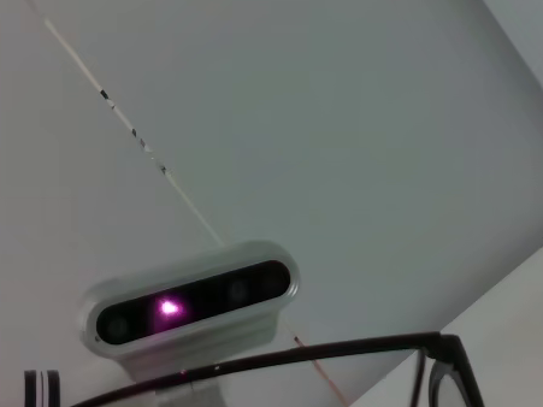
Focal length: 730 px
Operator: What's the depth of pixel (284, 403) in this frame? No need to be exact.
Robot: The camera is 28 inches from pixel (284, 403).
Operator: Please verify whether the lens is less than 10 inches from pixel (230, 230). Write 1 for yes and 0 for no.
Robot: 0
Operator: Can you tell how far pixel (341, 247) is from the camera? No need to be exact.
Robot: 30 inches from the camera.
